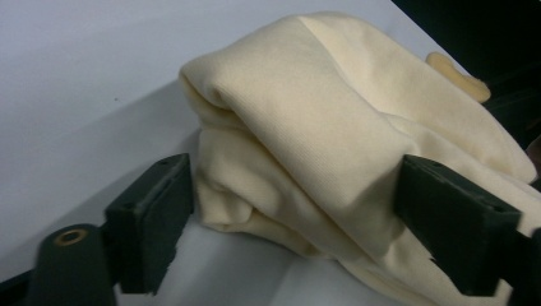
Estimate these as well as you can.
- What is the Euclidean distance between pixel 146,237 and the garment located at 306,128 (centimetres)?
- 5.0 cm
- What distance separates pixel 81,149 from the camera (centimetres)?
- 9.5 cm
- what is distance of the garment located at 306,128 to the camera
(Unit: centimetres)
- 8.0 cm
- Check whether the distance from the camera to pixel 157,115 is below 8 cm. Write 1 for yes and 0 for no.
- 0
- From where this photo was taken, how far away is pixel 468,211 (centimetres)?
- 6.6 cm
